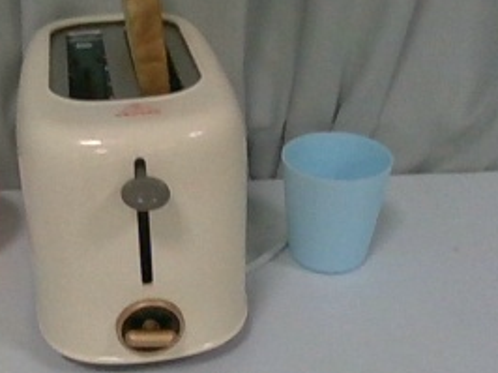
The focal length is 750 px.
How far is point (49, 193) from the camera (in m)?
0.401
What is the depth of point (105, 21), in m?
0.541
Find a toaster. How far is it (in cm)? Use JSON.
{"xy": [133, 175], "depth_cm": 38.5}
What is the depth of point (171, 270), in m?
0.413
